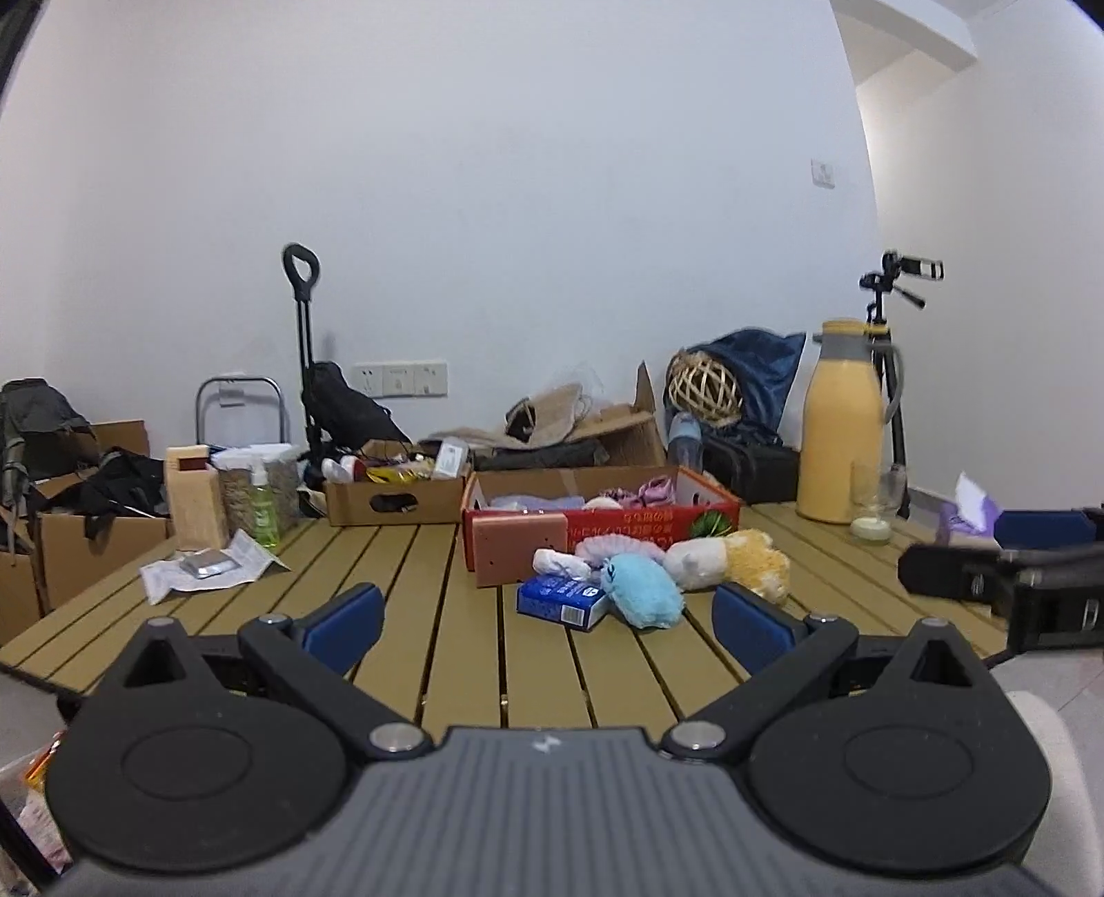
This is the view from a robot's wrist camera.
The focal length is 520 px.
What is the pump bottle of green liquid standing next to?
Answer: It is standing next to a clear container with a white lid.
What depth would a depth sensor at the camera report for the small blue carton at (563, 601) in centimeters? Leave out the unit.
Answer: 43.5
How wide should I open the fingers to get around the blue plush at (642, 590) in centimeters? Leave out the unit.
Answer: 8.4
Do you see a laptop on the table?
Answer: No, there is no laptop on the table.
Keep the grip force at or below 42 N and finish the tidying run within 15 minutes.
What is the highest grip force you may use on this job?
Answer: 42 N
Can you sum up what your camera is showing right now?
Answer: A slatted table in a white-walled room holds soft toys, boxes, a large yellow jug and other household items, with a gripper in the foreground.
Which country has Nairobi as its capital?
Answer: Nairobi is the capital of Kenya.
